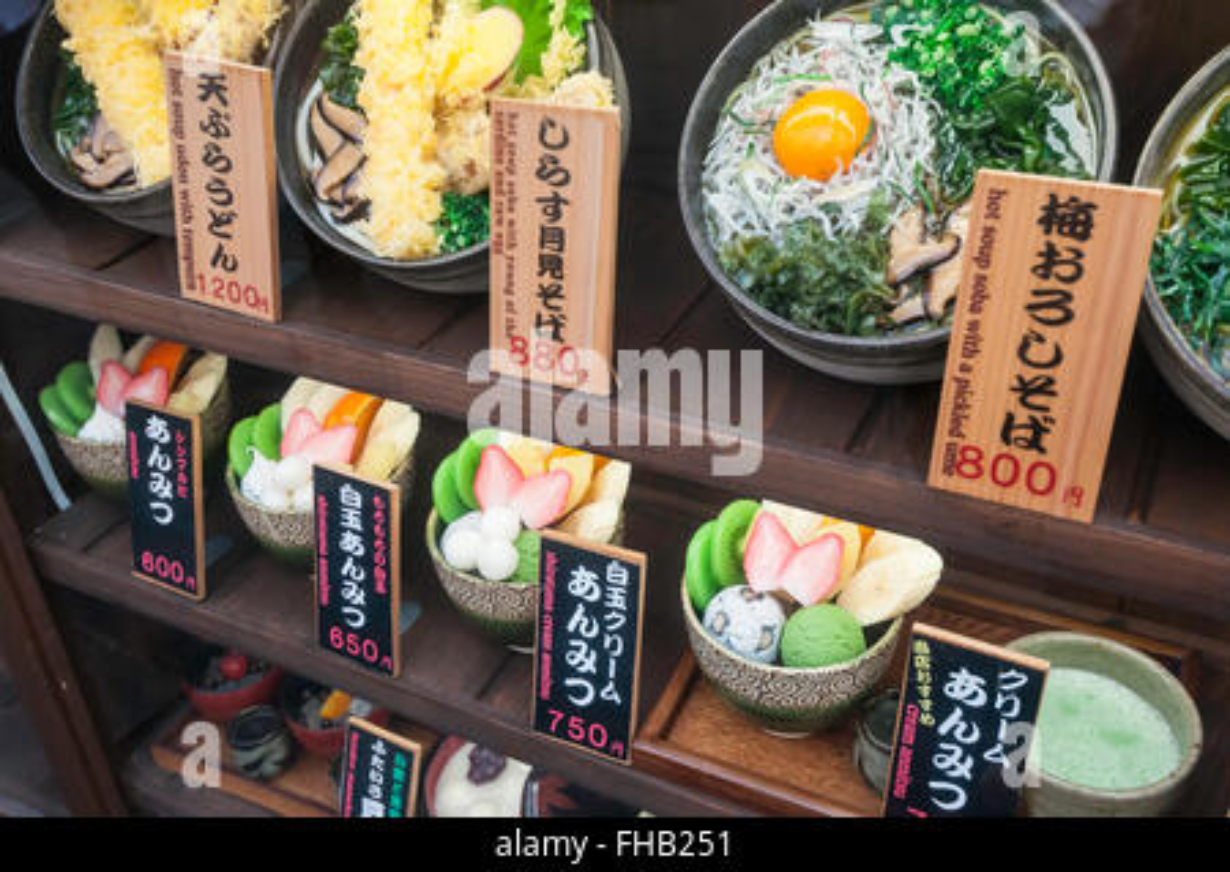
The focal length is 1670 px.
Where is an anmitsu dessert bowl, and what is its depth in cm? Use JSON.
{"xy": [799, 610], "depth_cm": 84.0}
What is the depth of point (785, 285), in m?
0.744
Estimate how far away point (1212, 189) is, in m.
0.696
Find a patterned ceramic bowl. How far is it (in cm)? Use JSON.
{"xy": [785, 684], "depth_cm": 82.8}
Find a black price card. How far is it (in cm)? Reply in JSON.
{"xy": [589, 643], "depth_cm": 84.9}
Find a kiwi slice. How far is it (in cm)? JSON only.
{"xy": [701, 569], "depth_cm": 86.3}
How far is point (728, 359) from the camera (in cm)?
79.3
